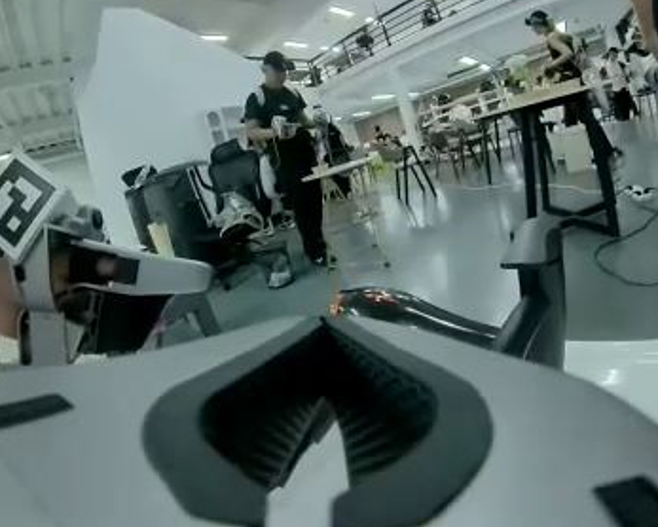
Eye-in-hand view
Query: Let me know the depth of the point at [133, 165]. Give it in feet. Format: JSON
Result: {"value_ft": 8.1}
Query: nearer the camera? the point at [91, 50] or the point at [416, 18]
Format: JSON
Result: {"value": "point at [91, 50]"}
Query: Kindly provide the distance between the point at [158, 277] and the point at [122, 93]. Give it in feet. Format: JSON
Result: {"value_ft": 11.3}
Query: How far off is the point at [554, 167] from whoever took this picture? Give it in feet. Format: JSON
Result: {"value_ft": 7.8}
Query: How distant is the point at [399, 67] from the point at [416, 18]? Give it in feet. Format: JSON
Result: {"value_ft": 4.7}
Query: What's the distance from my viewpoint to the point at [158, 277]? Give it in feet. Format: JSON
Result: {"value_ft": 0.6}
Query: what's the real distance the point at [91, 50] to the point at [554, 167]
Give it in feet. Format: JSON
Result: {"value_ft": 15.3}
